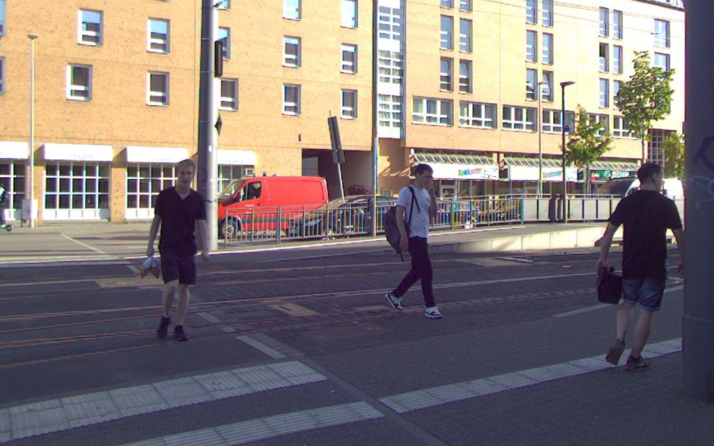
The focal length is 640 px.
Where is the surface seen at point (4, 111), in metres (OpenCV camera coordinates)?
(-16.94, -5.16, 30.85)

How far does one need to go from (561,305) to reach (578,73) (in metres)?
45.6

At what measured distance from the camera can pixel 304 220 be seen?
1920cm

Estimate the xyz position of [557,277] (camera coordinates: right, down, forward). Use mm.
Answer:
(3226, 841, 10352)

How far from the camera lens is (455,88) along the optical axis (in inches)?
1719

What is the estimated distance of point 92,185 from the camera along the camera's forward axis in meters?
38.7

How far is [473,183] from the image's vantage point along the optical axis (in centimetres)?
4591

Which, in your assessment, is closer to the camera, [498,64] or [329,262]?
[329,262]

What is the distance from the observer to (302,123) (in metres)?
38.4

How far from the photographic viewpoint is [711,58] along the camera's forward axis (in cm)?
437

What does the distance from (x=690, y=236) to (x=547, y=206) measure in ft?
58.1

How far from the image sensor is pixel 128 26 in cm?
3334

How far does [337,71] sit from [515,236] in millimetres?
25215

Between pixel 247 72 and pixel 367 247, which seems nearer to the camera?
pixel 367 247

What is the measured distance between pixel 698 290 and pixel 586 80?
49.2m

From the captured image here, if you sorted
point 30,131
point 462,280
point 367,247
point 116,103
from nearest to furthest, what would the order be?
point 462,280, point 367,247, point 30,131, point 116,103

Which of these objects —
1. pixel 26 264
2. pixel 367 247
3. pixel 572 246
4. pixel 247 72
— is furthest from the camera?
pixel 247 72

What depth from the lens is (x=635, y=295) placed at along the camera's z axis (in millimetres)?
5077

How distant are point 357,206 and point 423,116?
24111mm

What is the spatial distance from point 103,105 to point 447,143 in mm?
21986

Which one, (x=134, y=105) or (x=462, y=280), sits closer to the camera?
(x=462, y=280)

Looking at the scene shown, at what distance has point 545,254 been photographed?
14309 mm

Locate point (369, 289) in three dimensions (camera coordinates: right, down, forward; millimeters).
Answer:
(191, 910, 9252)
